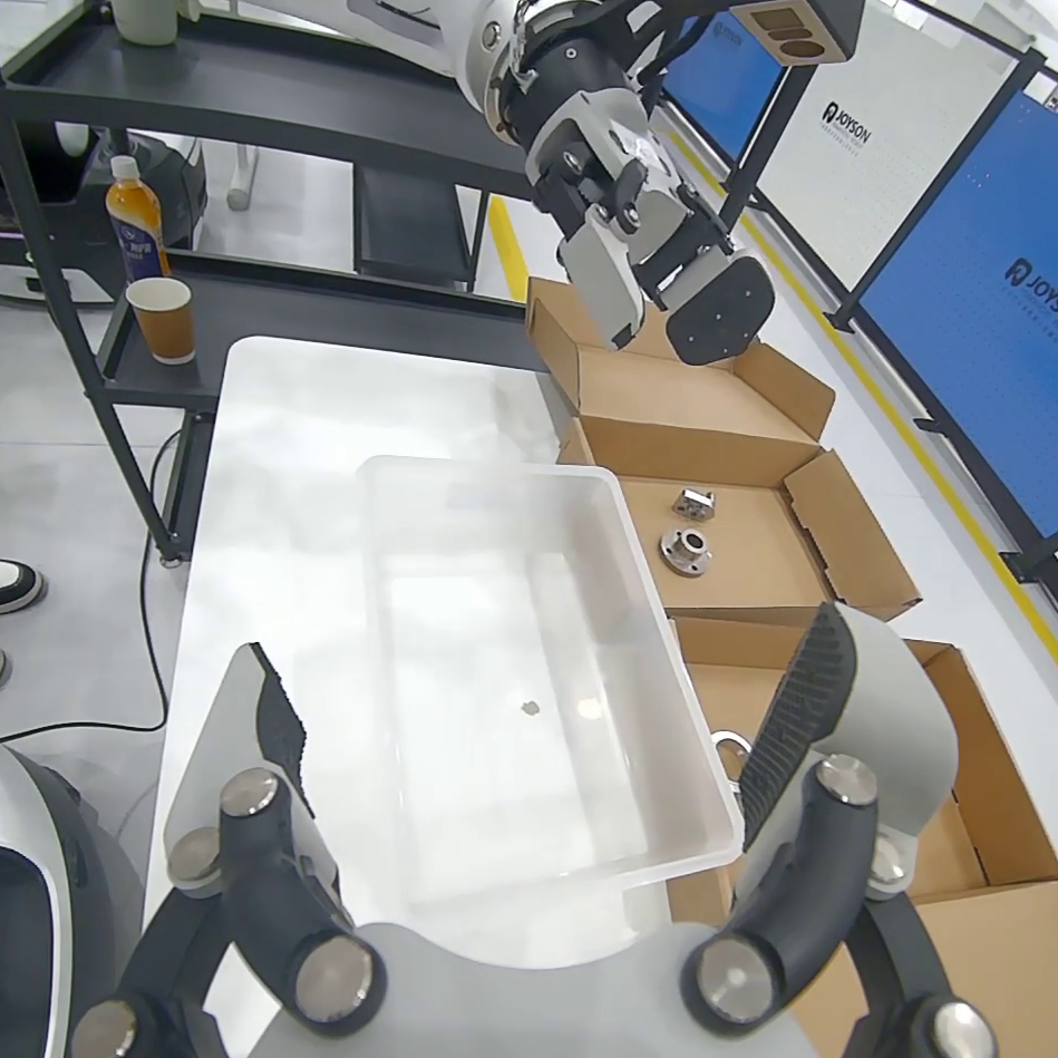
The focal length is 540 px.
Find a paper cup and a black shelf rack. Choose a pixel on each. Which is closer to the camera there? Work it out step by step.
Paper cup: pixel (157, 300), depth ~ 65.3 cm
Black shelf rack: pixel (236, 79), depth ~ 57.8 cm
Compare the depths: 57.8 < 65.3
Closer: black shelf rack
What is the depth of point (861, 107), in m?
2.119
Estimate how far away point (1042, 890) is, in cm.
35.2
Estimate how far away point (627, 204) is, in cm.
21.8
